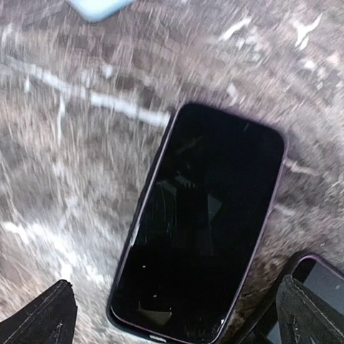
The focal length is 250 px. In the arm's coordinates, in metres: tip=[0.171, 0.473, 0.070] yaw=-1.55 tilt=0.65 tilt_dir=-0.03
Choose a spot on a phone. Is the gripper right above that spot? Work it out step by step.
Phone: at (201, 223)
Spot straight below the gripper: (174, 277)
Gap right in the picture ~ 0.016 m
Gap up in the picture ~ 0.032 m
Picture right, in the arm's axes = (cos(yaw), sin(yaw)) = (cos(-1.55), sin(-1.55)) = (0.021, -1.000)
Picture up, in the arm's axes = (-sin(yaw), cos(yaw)) = (1.000, 0.021)
Move = gap right * picture right + gap up * picture up = 0.016 * (0.021, -1.000) + 0.032 * (1.000, 0.021) = (0.032, -0.015) m
New position = tip + move = (0.171, 0.473) + (0.032, -0.015) = (0.203, 0.458) m
Length of the move = sqrt(0.032**2 + (-0.015)**2) = 0.035 m
Lined up (within 0.02 m)? 0.035 >= 0.02, so no
